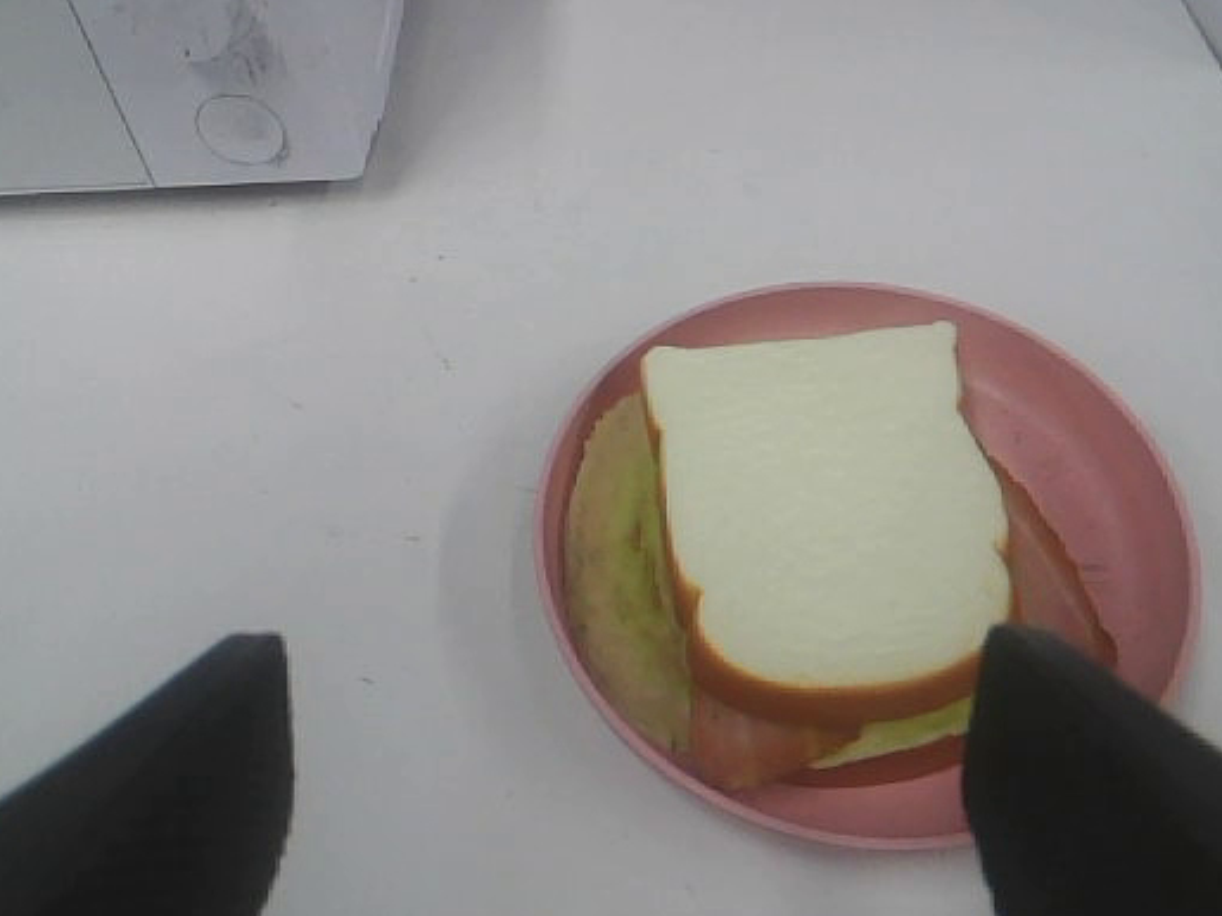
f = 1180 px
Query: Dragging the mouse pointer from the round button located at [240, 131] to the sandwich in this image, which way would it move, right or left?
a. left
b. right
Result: b
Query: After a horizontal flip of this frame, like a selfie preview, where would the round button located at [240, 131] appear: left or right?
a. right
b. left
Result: a
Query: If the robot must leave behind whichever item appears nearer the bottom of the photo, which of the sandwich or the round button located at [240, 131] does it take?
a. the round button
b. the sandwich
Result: a
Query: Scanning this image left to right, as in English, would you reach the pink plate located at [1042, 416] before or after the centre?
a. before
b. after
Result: b
